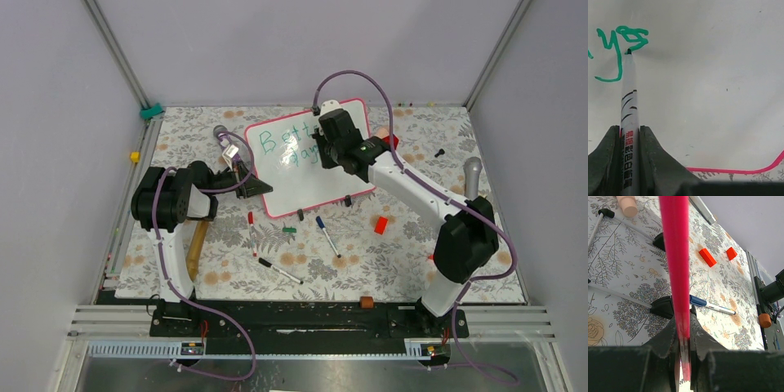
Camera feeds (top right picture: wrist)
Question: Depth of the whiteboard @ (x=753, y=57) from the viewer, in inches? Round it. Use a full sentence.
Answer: The whiteboard @ (x=753, y=57) has a depth from the camera of 8 inches.

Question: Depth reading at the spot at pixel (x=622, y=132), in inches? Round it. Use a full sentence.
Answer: From the lens, the spot at pixel (x=622, y=132) is about 5 inches away.

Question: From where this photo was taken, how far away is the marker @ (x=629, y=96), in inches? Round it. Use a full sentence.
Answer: The picture puts the marker @ (x=629, y=96) at a depth of 6 inches.

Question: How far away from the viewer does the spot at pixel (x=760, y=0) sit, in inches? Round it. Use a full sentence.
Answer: Along the camera's viewing axis, the spot at pixel (x=760, y=0) is 7 inches out.

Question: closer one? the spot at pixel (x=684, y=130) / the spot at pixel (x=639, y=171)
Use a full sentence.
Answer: Of the spot at pixel (x=639, y=171) and the spot at pixel (x=684, y=130), the one nearer the lens is the spot at pixel (x=639, y=171).

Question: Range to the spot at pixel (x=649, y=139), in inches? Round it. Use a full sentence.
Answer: Measured from the camera, the spot at pixel (x=649, y=139) is 5 inches away.

